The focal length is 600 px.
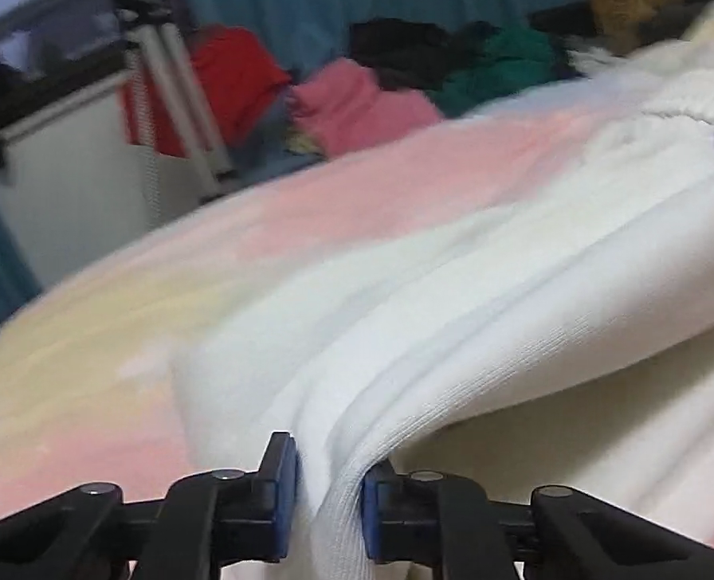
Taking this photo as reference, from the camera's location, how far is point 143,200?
177.2 centimetres

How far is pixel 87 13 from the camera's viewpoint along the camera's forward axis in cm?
155.7

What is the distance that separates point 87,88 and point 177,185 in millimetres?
416

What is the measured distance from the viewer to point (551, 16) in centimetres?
183.6

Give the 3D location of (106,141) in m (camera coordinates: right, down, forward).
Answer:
(-0.755, -0.455, 1.680)

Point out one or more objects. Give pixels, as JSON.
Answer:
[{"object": "pastel bed sheet", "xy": [82, 359]}, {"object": "drying rack", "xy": [162, 72]}]

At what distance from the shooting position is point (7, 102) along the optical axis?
1534mm

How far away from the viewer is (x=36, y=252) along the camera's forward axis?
171.0 centimetres

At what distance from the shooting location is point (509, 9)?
180.6 centimetres

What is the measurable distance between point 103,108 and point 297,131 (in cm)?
64.8

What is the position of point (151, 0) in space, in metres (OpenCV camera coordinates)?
(-0.438, -0.634, 1.149)

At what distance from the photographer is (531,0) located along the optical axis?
182.6cm

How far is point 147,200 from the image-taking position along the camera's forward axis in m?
1.78

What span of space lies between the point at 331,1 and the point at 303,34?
0.13 meters
